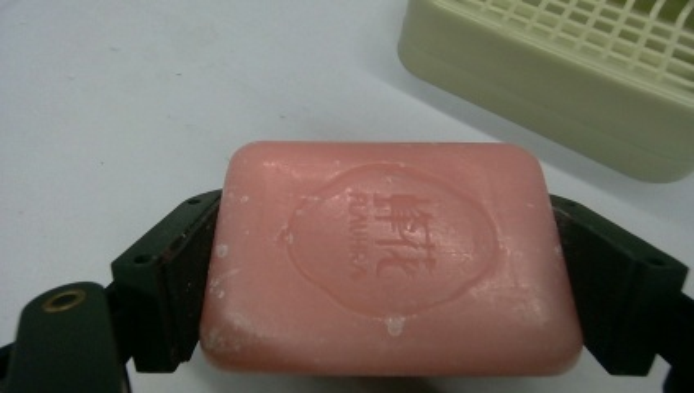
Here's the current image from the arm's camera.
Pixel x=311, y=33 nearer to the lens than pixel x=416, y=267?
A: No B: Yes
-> A
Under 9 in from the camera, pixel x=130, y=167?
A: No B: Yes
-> B
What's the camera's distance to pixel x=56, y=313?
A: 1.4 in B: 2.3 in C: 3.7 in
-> B
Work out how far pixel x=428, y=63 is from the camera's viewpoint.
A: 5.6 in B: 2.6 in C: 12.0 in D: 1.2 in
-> A
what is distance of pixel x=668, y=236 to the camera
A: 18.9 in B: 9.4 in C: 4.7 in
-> C
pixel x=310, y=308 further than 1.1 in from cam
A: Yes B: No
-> A
